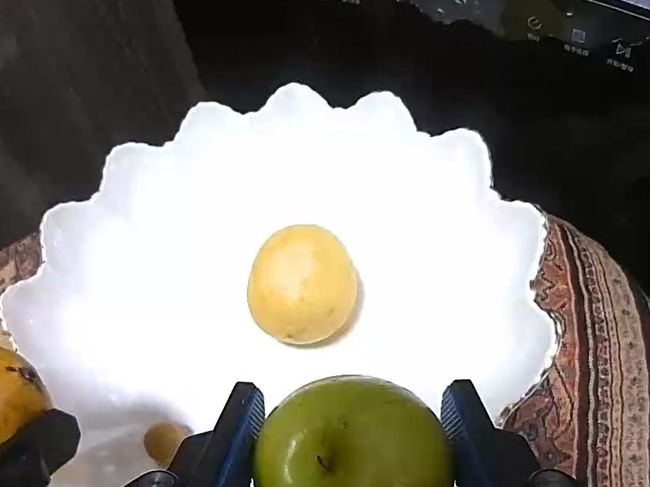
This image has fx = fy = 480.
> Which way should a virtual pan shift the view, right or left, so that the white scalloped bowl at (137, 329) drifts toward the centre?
Left
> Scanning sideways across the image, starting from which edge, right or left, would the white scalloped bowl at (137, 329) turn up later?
Right
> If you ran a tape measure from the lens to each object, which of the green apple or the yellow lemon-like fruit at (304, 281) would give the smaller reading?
The green apple
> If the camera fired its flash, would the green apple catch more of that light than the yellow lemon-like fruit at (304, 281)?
Yes
